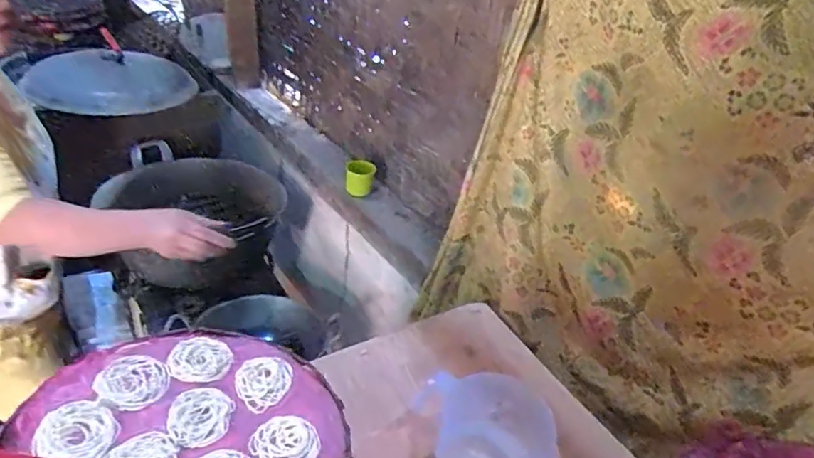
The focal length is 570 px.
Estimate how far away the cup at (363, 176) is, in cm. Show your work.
Endpoints: (360, 159), (360, 197)
Real size ≈ 10.4 cm
Apparent size = 197 − 159 = 38 px
Depth = focal length × real size / apparent size = 570 × 10.4 / 38 = 156.0 cm
